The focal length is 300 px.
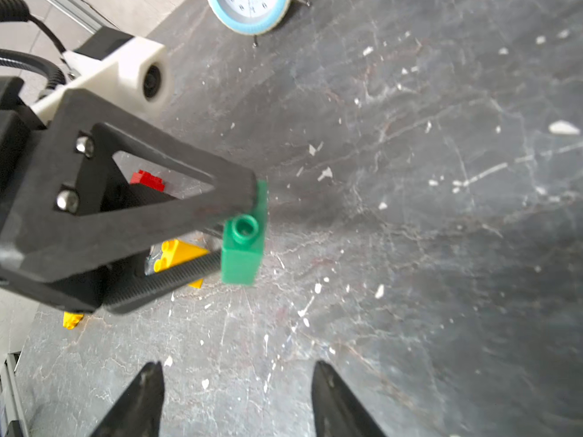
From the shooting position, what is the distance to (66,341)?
38.9cm

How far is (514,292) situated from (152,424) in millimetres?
144

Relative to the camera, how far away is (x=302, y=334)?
18.8 cm

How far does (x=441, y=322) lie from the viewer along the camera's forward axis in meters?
0.152

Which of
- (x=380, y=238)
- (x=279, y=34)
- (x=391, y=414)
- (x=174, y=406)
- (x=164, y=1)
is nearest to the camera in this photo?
(x=391, y=414)

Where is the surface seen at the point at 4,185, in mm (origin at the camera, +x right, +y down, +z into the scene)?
(-91, -10, 80)

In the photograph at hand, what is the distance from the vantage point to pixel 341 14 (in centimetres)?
25.1

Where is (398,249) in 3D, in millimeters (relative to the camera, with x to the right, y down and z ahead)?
(55, 15, 172)

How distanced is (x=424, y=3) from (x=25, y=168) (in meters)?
0.242

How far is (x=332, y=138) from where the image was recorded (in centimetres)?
21.9

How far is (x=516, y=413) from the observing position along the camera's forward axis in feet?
0.430

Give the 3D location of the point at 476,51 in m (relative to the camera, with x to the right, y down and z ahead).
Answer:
(0.098, -0.086, 0.179)

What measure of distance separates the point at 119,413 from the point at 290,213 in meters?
0.165

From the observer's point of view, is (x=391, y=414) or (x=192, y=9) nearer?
(x=391, y=414)

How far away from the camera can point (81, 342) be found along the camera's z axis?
1.177ft

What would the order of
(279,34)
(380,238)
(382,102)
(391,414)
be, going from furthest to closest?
(279,34), (382,102), (380,238), (391,414)

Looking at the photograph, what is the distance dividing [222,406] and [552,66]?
254 millimetres

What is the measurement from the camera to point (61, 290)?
0.098m

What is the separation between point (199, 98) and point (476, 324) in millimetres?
344

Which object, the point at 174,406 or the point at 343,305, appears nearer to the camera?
the point at 343,305

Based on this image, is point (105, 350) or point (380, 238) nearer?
point (380, 238)

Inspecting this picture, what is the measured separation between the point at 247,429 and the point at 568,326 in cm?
16.5

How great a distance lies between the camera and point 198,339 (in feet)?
0.777
